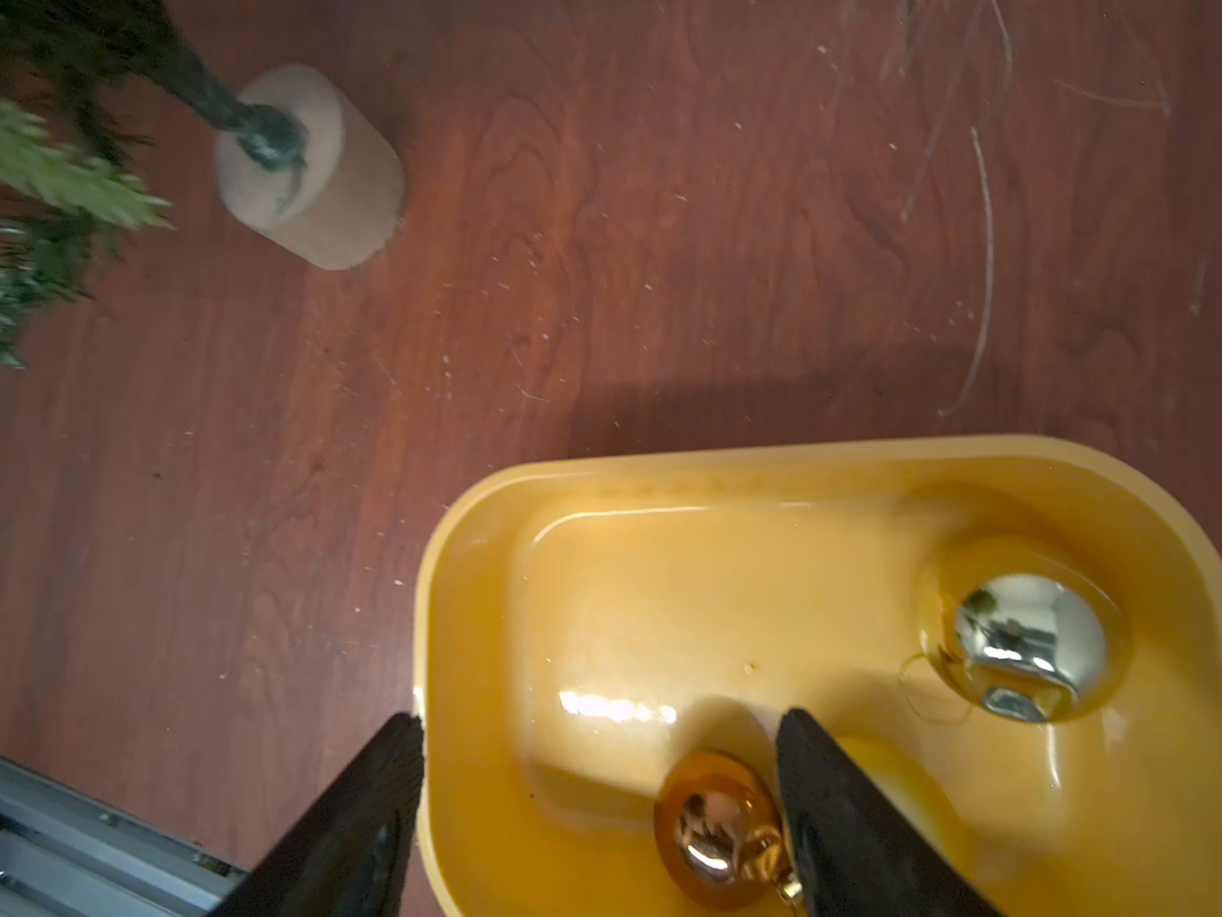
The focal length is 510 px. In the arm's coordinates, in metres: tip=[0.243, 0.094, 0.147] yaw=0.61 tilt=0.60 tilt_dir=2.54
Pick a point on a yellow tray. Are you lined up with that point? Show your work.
Yellow tray: at (650, 600)
Where the gripper would land if lowered vertically: (679, 602)
Error right in the picture ≈ -0.013 m
Error up in the picture ≈ 0.001 m
Picture right, in the arm's axes = (cos(yaw), sin(yaw)) = (cos(0.61), sin(0.61)) = (0.820, 0.573)
Picture up, in the arm's axes = (-sin(yaw), cos(yaw)) = (-0.573, 0.820)
Move = error right × picture right + error up × picture up = -0.013 × (0.820, 0.573) + 0.001 × (-0.573, 0.820) = (-0.011, -0.007) m
Goal = tip + move = (0.243, 0.094) + (-0.011, -0.007) = (0.232, 0.087) m
Distance to move = √((-0.011)² + (-0.007)²) = 0.013 m
Lined up (within 0.02 m)? 0.013 < 0.02, so yes
